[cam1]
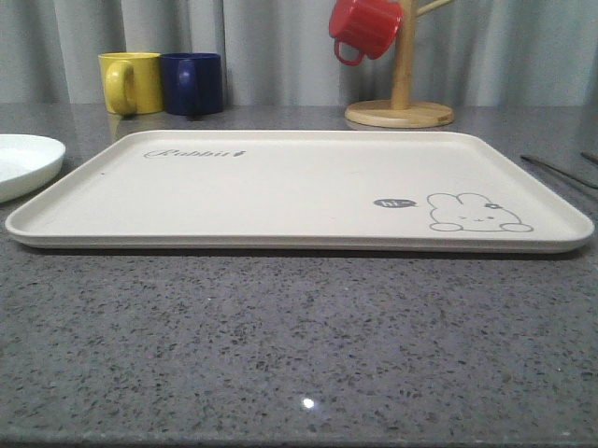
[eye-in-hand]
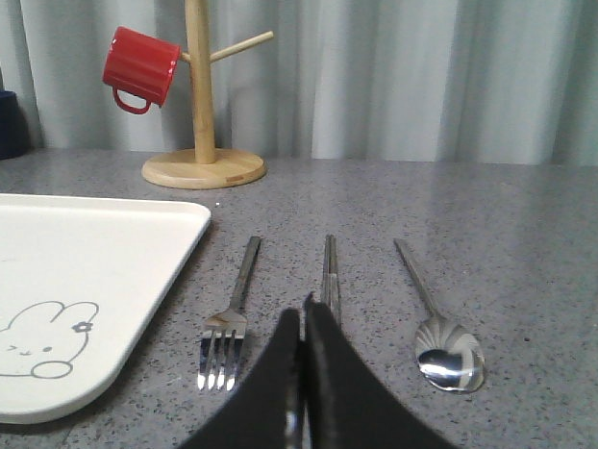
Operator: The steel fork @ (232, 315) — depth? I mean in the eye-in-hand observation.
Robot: 278 mm
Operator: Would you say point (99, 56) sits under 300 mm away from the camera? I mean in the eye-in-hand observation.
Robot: no
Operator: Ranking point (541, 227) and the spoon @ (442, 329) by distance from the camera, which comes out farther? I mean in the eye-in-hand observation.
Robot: point (541, 227)
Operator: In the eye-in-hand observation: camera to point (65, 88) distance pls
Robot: 657 mm
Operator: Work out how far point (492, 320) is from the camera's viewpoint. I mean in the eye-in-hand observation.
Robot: 308 mm
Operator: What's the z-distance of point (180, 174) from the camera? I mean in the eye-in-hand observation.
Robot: 541 mm
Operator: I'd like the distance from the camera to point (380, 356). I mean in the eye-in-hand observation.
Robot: 271 mm
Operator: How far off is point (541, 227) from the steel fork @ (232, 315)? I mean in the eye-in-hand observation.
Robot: 325 mm
